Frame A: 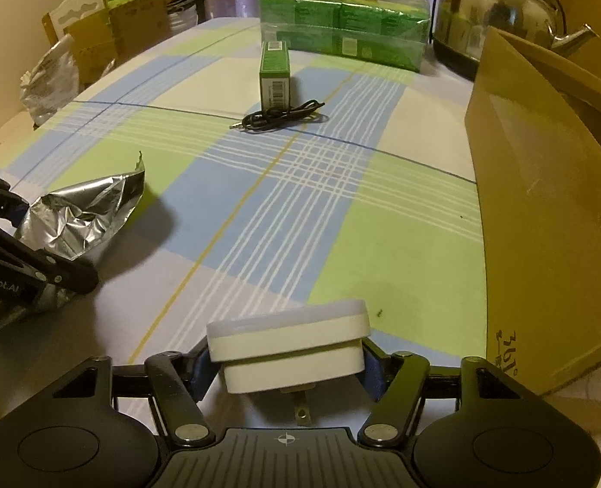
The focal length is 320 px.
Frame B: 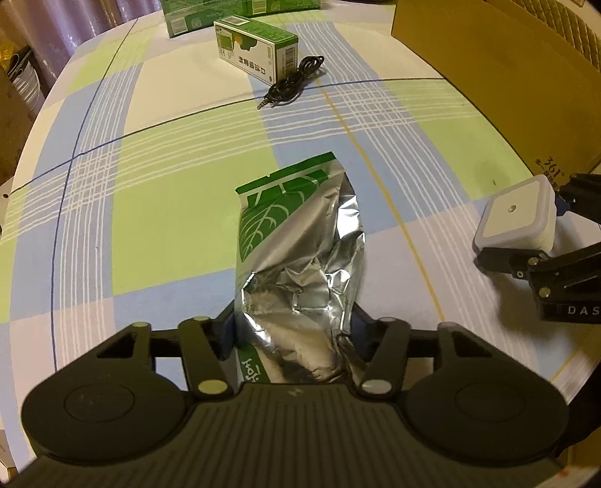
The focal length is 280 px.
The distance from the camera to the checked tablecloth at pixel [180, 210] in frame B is 0.20m.
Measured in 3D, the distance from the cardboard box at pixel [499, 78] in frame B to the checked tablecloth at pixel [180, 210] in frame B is 0.34m.
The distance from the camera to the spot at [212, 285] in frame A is 0.20m.
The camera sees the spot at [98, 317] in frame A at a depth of 0.18m.
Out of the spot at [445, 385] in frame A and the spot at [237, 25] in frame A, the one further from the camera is the spot at [237, 25] in frame A.
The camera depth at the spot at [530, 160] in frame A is 0.15m.
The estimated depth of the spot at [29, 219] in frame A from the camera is 0.16m.
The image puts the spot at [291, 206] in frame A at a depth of 0.24m.
